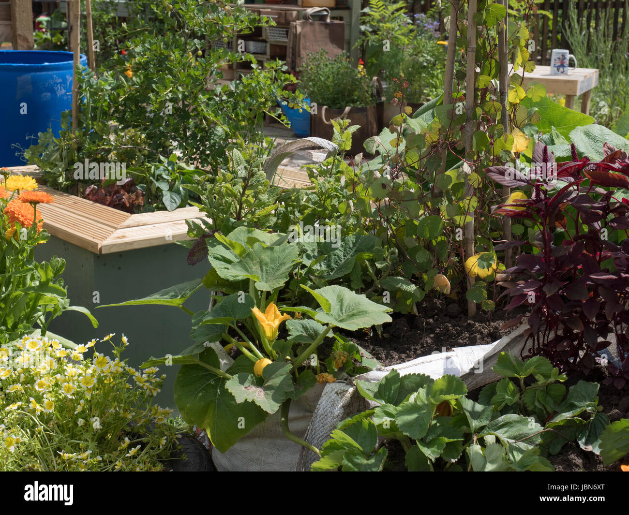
- farther object (the wooden barrel planter seen at (355,119) | the wooden plank seen at (144,236)): the wooden barrel planter
- the blue plastic pot seen at (299,119) distance to camera: 4.85 m
- point-to-point distance the green painted planter box seen at (124,278)–the wooden barrel planter seen at (355,119): 2.28 m
- the strawberry plant seen at (467,420) longest dimension: 0.48 m
- camera range to the strawberry plant seen at (467,420): 1.72 m
